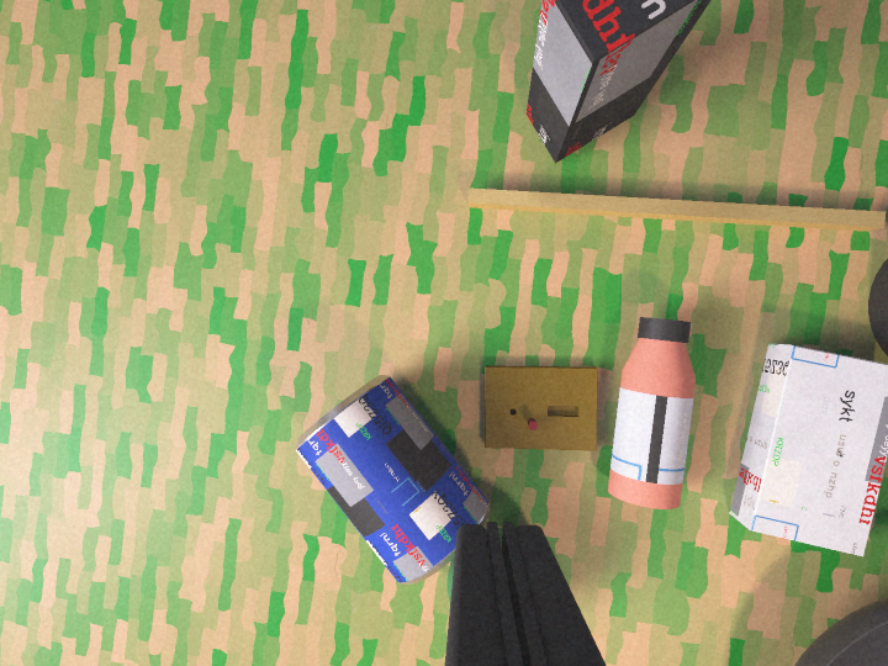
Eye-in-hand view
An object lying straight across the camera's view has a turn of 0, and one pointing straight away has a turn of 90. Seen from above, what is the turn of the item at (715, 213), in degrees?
5

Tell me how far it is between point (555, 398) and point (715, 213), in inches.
6.1

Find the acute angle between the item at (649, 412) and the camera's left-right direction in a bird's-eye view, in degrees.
84

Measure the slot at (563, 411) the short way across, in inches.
0.3

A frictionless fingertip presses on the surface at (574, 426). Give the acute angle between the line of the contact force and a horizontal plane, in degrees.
90

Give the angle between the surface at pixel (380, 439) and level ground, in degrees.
29

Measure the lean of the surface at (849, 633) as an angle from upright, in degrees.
4

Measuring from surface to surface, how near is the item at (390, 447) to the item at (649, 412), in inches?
3.0

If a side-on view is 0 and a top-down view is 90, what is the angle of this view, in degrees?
84

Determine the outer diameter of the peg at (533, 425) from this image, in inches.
0.2

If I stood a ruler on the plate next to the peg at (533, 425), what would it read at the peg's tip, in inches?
0.5

